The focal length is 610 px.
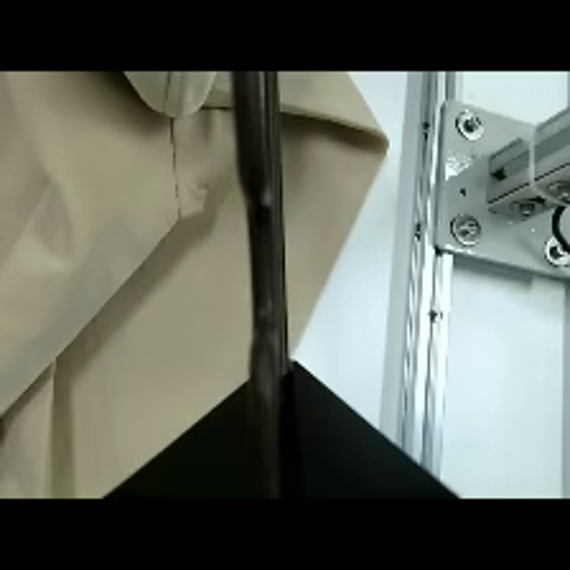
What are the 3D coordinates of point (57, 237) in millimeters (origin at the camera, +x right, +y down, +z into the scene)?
(-96, -26, 281)

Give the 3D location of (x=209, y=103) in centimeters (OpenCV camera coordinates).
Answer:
(-3.0, -10.1, 32.3)

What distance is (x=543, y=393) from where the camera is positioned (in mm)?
385

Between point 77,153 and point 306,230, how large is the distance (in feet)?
0.44

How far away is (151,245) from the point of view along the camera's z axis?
30.7 cm

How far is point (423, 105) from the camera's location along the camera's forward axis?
39.2 cm

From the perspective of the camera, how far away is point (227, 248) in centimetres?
33.9

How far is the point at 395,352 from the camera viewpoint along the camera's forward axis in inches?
14.19

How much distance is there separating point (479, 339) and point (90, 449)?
0.24m

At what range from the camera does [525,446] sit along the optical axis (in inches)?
14.77

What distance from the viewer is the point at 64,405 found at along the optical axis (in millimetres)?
301

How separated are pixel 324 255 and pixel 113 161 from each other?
0.428 feet

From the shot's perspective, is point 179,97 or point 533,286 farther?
point 533,286

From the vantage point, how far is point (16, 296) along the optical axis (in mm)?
277

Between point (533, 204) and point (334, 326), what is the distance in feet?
0.45

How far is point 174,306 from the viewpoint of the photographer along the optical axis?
32.5cm

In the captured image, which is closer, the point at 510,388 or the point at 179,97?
the point at 179,97

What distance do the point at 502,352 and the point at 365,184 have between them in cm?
13.5

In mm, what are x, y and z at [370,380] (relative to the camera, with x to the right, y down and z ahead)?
(60, 50, 353)

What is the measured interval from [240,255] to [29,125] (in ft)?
0.41
